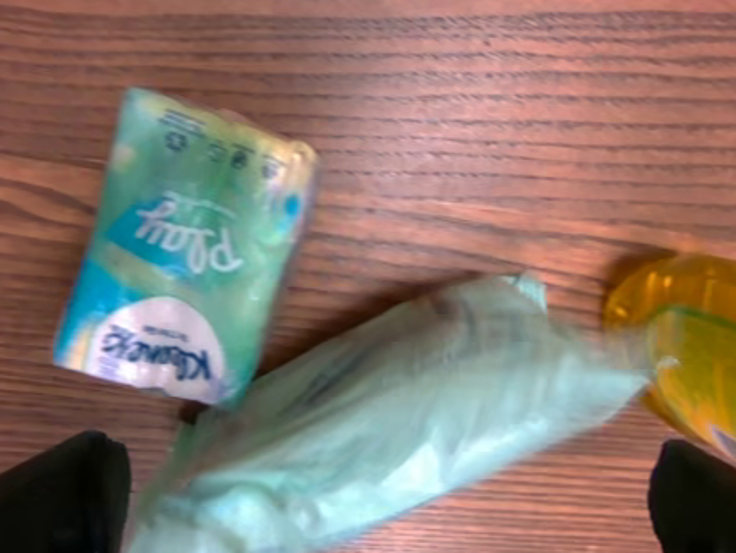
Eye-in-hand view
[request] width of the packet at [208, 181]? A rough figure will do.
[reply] roughly 5cm
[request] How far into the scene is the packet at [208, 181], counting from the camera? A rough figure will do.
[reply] The depth is 14cm.
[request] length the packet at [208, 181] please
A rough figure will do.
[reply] I'd put the packet at [208, 181] at 7cm.
